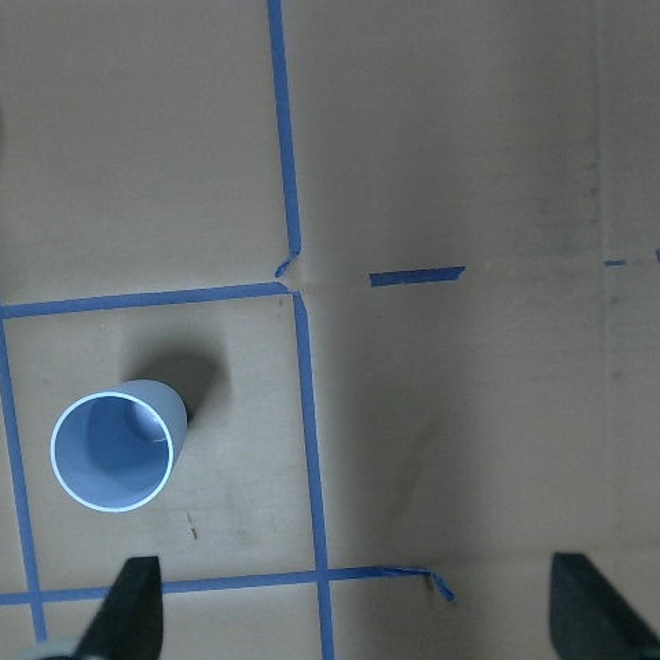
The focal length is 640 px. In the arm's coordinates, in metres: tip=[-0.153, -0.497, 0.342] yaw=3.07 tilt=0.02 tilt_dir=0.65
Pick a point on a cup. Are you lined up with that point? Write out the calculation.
Cup: at (116, 443)
Where the gripper would land: (331, 353)
Offset right in the picture ≈ -0.167 m
Offset up in the picture ≈ -0.064 m
Picture right, in the arm's axes = (cos(yaw), sin(yaw)) = (cos(3.07), sin(3.07)) = (-0.997, 0.072)
Picture up, in the arm's axes = (-sin(yaw), cos(yaw)) = (-0.072, -0.997)
Move = offset right × picture right + offset up × picture up = -0.167 × (-0.997, 0.072) + (-0.064) × (-0.072, -0.997) = (0.171, 0.052) m
New position = tip + move = (-0.153, -0.497) + (0.171, 0.052) = (0.018, -0.445) m
Length of the move = √(0.171² + 0.052²) = 0.179 m
Lined up (within 0.02 m)? 0.179 ≥ 0.02, so no
